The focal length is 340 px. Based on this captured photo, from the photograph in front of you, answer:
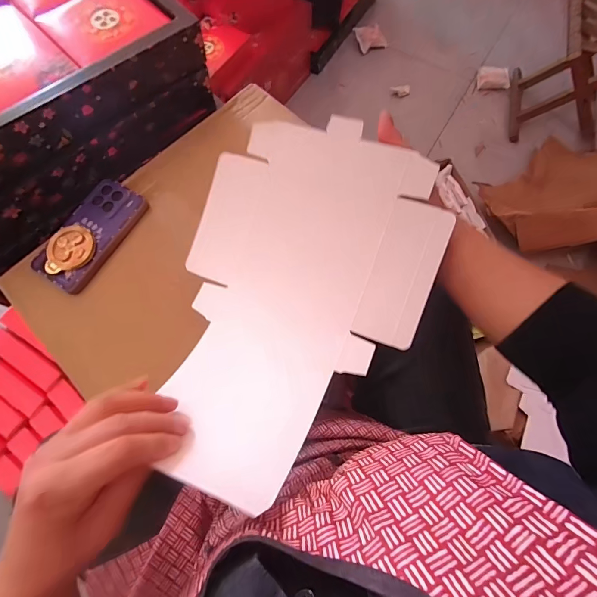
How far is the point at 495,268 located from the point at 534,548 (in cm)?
22.6

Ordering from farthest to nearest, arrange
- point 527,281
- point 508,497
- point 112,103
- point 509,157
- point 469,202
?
1. point 509,157
2. point 469,202
3. point 112,103
4. point 527,281
5. point 508,497

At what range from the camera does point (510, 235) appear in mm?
860

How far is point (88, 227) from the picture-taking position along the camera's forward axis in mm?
438

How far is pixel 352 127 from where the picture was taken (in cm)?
31.0

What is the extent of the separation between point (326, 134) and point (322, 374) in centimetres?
22.0

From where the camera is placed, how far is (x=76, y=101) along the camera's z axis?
40.2 cm

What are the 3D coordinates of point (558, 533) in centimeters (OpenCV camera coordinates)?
(10.8, 9.8, 14.3)

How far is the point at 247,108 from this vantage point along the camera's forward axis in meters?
0.510

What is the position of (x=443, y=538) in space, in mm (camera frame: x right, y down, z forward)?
(67, 112, 160)

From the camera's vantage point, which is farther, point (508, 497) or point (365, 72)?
point (365, 72)

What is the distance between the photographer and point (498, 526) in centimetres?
15.4

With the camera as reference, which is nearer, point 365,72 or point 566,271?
point 566,271

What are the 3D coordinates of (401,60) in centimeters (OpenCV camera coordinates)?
(33.0, -76.0, 110.0)

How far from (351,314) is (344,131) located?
0.167m

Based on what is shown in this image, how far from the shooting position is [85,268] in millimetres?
428

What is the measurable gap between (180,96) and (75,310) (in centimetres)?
33.2

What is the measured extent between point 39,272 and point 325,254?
0.359 m

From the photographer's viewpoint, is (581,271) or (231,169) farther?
(581,271)

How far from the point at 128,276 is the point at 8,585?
1.049ft

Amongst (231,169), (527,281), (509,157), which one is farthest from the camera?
(509,157)

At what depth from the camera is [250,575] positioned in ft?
0.554

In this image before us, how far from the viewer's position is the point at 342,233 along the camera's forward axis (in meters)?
0.330
